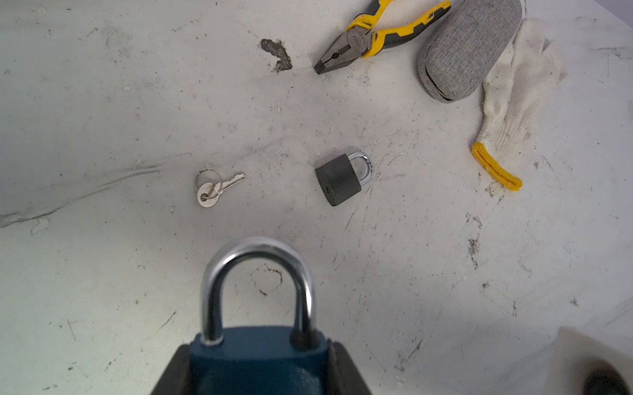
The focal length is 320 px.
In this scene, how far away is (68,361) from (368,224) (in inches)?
9.06

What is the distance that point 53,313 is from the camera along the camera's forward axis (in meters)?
0.166

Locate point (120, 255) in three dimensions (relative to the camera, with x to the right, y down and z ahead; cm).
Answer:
(-12.5, 3.5, 18.7)

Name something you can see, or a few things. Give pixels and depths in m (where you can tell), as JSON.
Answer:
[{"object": "small grey padlock", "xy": [341, 178], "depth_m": 0.262}, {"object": "blue padlock", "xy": [258, 394], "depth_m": 0.080}, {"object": "ring", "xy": [213, 188]}]

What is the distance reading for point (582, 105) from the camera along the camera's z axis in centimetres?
47.4

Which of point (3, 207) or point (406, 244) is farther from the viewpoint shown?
point (406, 244)

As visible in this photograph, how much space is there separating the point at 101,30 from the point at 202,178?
11.8 centimetres

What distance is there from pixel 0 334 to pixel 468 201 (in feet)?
1.255

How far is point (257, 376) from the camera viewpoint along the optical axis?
0.080 m

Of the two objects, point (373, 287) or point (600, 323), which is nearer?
point (373, 287)

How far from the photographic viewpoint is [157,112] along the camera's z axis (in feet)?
0.679

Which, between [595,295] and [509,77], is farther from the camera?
[595,295]

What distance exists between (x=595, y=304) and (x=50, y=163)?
555mm

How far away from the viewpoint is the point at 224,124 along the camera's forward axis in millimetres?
231

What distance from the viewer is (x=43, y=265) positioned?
166mm

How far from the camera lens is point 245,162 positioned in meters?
0.236

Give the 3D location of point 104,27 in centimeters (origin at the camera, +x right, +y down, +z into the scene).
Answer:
(-14.6, -11.0, 19.4)

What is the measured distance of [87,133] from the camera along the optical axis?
18.4 cm
